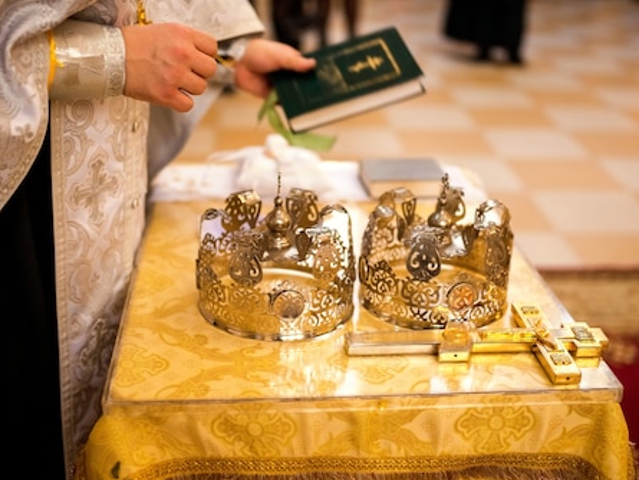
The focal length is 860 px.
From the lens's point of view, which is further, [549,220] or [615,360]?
[549,220]

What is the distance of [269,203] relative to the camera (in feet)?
5.56

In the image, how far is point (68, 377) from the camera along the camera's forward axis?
132 cm

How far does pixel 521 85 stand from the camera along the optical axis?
502 centimetres

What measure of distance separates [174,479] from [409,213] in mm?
631

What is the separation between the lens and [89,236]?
1302 millimetres

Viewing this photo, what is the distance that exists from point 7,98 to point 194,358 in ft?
1.34

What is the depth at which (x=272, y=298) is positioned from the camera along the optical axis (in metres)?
1.16

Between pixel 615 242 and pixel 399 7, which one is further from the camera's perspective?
pixel 399 7

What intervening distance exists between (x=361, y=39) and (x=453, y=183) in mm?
396

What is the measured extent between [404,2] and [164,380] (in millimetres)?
6674

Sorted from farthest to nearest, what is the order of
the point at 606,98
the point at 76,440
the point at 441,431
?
1. the point at 606,98
2. the point at 76,440
3. the point at 441,431

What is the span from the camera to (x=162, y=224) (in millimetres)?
1562

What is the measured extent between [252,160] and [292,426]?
815 millimetres

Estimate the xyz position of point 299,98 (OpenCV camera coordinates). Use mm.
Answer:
(-36, -251, 1533)

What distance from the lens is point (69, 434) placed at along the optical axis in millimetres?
1342

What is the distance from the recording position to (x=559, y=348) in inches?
44.9

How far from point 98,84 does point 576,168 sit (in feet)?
9.50

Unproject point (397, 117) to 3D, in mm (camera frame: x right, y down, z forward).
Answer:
(387, -613, 4321)

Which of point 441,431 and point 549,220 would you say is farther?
point 549,220

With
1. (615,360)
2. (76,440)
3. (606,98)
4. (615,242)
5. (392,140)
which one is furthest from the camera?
(606,98)

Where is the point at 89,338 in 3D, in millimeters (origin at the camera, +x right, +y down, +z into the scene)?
(-357, 153, 1339)

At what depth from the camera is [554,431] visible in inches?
43.6
